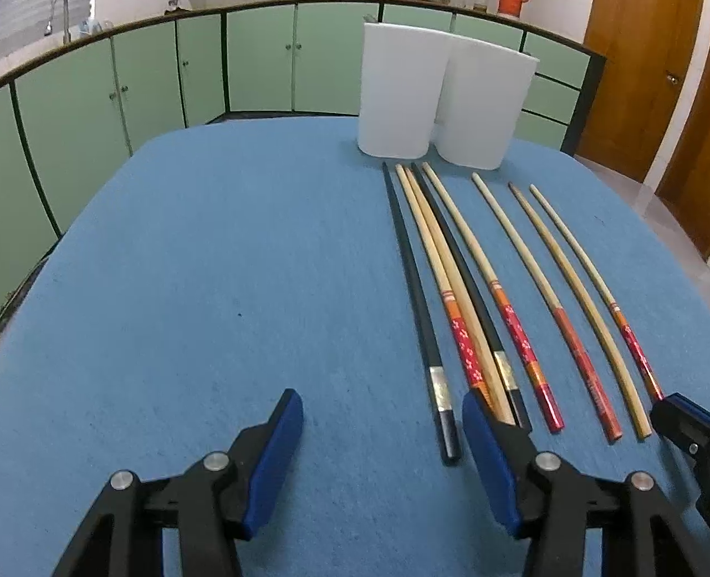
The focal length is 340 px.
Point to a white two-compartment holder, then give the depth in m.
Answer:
(438, 99), 0.258 m

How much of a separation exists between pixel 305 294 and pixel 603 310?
181mm

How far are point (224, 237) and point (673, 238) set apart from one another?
7.622ft

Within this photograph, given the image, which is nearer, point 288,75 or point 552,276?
point 552,276

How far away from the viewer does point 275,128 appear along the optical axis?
35.1 cm

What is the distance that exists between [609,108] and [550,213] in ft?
8.394

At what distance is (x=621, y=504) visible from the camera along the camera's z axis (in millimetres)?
52

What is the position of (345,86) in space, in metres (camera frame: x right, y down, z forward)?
(-0.079, -1.156, 1.706)

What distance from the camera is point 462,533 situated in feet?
0.303

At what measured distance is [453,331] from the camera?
0.153m

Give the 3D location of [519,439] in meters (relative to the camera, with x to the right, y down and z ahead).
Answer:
(0.046, 0.043, 0.082)

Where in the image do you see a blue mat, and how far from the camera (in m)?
(188, 282), 0.177 m

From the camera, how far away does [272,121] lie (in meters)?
0.369

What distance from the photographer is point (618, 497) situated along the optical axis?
0.179ft

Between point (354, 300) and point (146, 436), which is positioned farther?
point (354, 300)

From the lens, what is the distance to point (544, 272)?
0.194 meters

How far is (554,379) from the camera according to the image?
0.454 ft

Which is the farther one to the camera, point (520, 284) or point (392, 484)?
point (520, 284)

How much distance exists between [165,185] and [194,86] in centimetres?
181.4
